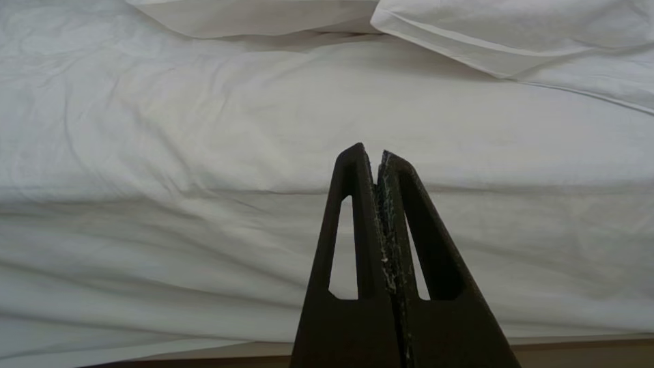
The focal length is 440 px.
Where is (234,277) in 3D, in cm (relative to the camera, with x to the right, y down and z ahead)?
(-8.8, 8.9, 42.6)

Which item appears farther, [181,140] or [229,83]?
[229,83]

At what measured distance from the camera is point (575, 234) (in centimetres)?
38.5

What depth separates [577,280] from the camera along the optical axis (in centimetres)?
41.8

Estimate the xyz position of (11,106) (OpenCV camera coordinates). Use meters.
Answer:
(-0.279, -0.068, 0.403)

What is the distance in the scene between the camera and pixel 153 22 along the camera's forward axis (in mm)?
518

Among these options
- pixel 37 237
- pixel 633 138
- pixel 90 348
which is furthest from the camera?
pixel 90 348

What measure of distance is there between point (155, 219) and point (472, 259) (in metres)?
0.284

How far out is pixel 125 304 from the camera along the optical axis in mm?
461

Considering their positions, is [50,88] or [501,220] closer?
[501,220]

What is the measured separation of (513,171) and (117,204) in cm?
33.2

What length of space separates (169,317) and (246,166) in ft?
0.676

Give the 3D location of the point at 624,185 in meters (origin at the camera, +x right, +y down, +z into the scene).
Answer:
(0.251, 0.001, 0.362)

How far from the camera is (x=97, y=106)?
40.0 cm

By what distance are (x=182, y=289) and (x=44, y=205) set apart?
143 millimetres

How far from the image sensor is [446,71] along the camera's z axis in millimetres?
409

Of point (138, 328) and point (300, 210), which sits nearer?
point (300, 210)

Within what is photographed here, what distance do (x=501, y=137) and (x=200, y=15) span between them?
0.308 m

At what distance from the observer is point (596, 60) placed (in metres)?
0.397

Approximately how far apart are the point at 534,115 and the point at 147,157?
33.1 centimetres

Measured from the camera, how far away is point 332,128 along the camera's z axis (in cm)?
37.9

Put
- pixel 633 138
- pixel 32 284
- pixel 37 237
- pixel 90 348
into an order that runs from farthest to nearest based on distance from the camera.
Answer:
pixel 90 348 > pixel 32 284 > pixel 37 237 > pixel 633 138

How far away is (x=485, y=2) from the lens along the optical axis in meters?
0.338
